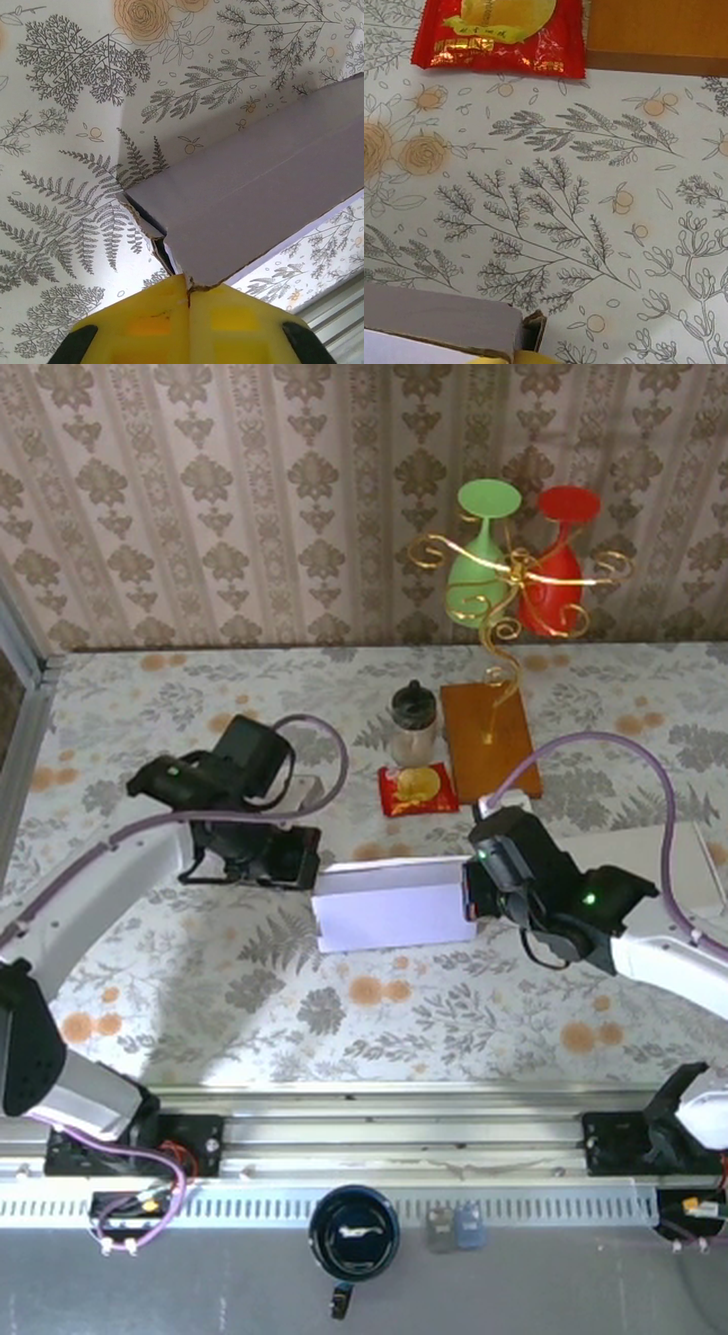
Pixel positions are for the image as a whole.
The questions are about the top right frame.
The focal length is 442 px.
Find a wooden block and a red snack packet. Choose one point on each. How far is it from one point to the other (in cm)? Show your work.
Wooden block: pixel (695, 2), depth ≈ 25.7 cm
Red snack packet: pixel (500, 18), depth ≈ 27.2 cm
Difference in the image plane ≈ 11.5 cm
Depth difference = 27.2 − 25.7 = 1.5 cm
Distance = √(difference in the image plane² + depth difference²) = √(11.5² + 1.5²) = 11.6 cm
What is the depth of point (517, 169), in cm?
25.6
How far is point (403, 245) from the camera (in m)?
0.25
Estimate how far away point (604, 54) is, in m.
0.26
